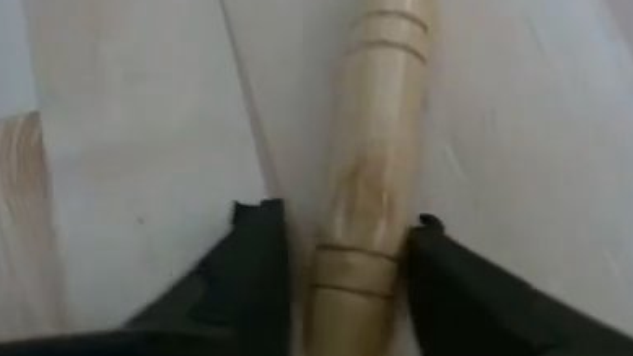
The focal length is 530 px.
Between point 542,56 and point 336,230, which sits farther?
point 542,56

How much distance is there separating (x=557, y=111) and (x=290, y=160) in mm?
56

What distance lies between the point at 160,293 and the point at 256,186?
2.5cm

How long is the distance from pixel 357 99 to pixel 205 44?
3.4cm

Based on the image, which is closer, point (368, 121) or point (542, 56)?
point (368, 121)

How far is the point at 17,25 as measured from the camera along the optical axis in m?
0.101

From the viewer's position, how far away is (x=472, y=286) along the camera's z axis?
0.078 meters

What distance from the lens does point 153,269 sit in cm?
9.3

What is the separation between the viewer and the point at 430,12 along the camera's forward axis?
9.6 cm

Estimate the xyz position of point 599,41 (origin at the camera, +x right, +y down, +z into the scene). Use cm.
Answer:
(6.1, -2.9, 11.3)

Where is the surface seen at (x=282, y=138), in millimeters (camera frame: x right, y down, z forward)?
(-6, -7, 98)

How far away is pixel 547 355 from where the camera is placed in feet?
0.200

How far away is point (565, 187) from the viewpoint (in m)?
0.105

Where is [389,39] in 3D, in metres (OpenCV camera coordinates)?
(0.013, -0.024, 0.091)

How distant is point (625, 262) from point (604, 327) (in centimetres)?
4.2

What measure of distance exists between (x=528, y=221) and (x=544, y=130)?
0.063 ft

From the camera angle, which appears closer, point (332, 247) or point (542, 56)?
point (332, 247)

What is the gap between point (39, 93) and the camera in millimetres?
99

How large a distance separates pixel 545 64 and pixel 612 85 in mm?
15

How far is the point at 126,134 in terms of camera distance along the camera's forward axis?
0.324 ft

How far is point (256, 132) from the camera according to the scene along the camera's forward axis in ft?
0.323
